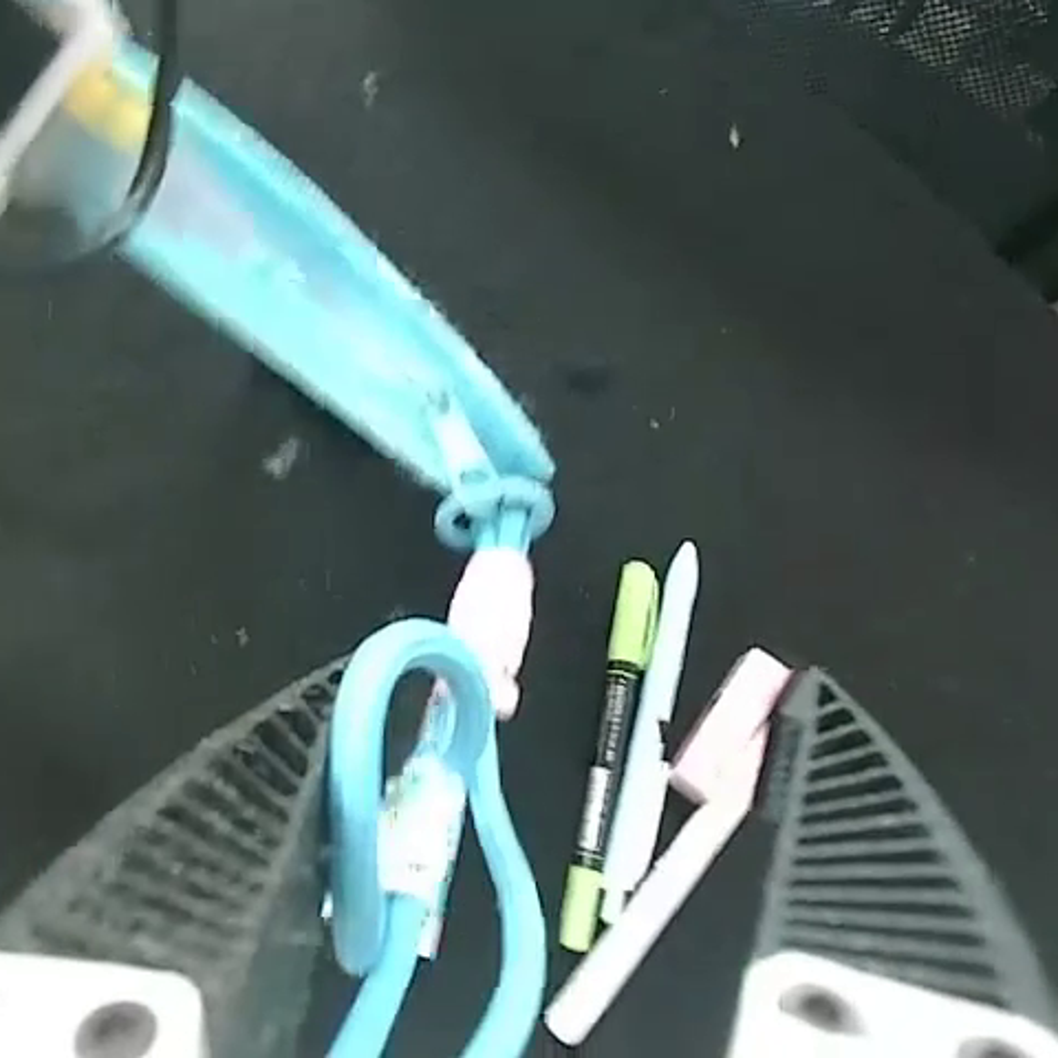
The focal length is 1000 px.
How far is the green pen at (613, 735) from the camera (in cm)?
35.2
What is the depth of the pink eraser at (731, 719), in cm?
38.7
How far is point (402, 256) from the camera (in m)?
0.425
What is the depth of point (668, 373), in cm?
41.9
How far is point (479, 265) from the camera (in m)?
0.428
